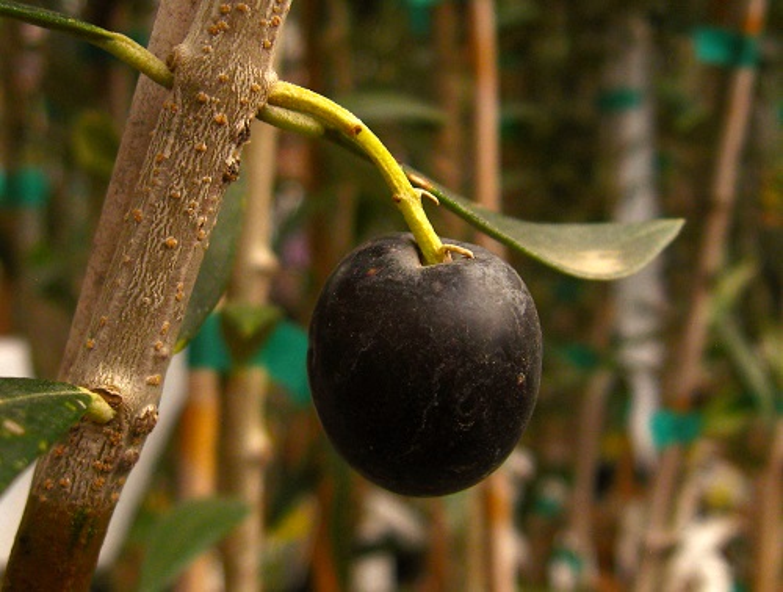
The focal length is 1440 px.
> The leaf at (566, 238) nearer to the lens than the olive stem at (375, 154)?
No.
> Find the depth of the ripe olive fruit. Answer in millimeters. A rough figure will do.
119
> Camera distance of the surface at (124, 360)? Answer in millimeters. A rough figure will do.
116
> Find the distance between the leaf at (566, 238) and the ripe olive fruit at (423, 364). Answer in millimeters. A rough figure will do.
30
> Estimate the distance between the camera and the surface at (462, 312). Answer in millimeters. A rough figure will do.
119
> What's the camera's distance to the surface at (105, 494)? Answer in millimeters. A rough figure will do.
119
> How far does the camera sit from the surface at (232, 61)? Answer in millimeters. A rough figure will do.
115
